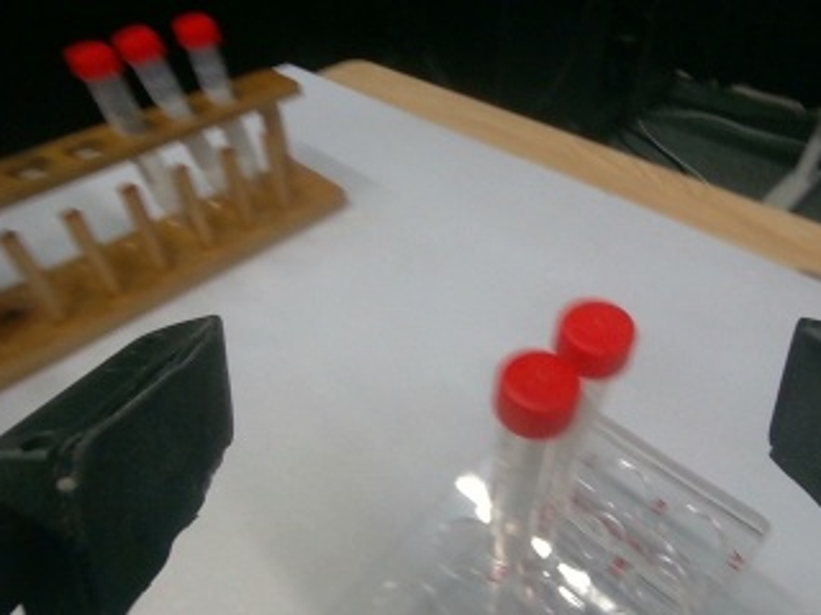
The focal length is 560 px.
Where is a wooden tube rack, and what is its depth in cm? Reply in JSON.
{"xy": [26, 324], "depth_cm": 31.0}
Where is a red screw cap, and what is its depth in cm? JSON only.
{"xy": [196, 32], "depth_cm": 31.9}
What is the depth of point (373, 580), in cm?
22.3
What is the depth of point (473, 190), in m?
0.43
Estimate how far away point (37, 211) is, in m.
0.42
